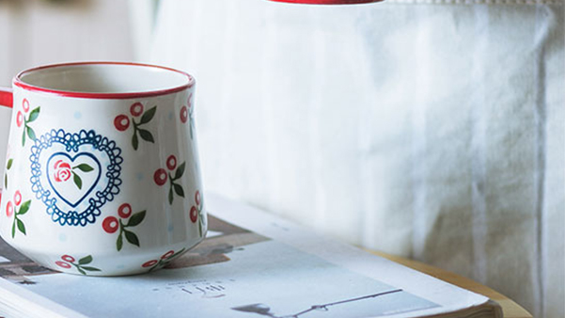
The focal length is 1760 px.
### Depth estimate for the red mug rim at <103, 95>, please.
around 74.2 centimeters

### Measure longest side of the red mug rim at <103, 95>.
around 7.7 centimeters

